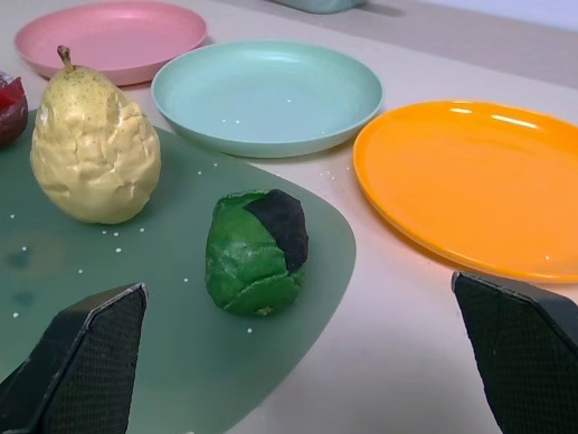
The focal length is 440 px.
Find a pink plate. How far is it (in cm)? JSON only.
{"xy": [144, 41], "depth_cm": 47.8}
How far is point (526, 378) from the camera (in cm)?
7.5
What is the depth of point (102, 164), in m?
0.228
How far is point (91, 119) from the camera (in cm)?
21.9
